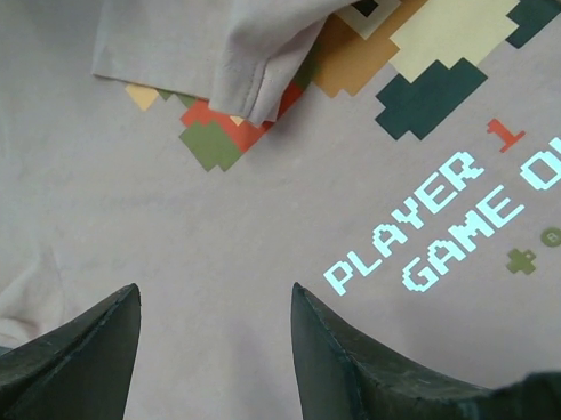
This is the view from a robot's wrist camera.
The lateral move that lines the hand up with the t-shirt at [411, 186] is 3.3 in to the right.
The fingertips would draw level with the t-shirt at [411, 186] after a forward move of 2.4 in.
